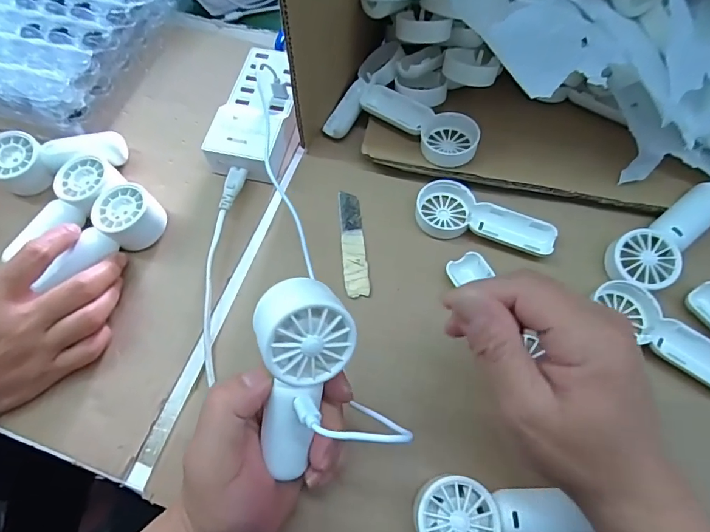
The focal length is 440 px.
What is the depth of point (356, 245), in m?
0.365
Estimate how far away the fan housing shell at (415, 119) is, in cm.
38.8
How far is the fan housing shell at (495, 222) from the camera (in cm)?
36.1
